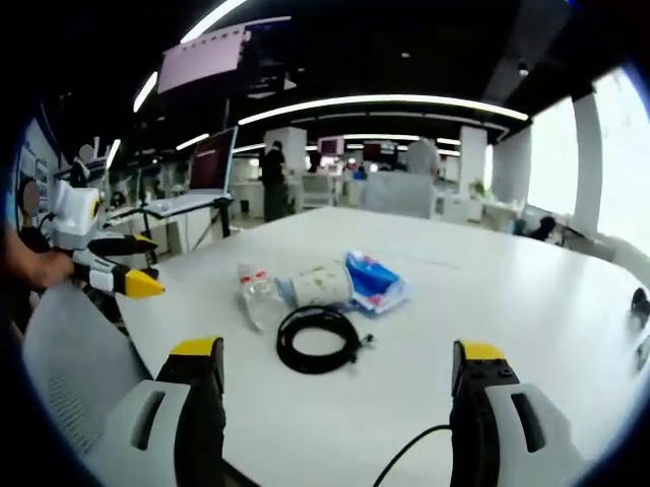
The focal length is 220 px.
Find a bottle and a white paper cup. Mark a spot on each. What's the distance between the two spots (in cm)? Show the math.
Bottle: at (267, 308), depth ~ 29.4 cm
White paper cup: at (326, 284), depth ~ 30.7 cm
Gap across the image ~ 9.3 cm
Depth gap = 30.7 - 29.4 = 1.3 cm
Straight-line distance = sqrt(gap across the image**2 + depth gap**2) = sqrt(9.3**2 + 1.3**2) = 9.4 cm
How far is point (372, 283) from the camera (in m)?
0.36
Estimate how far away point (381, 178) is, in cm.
137.5
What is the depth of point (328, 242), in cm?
65.8
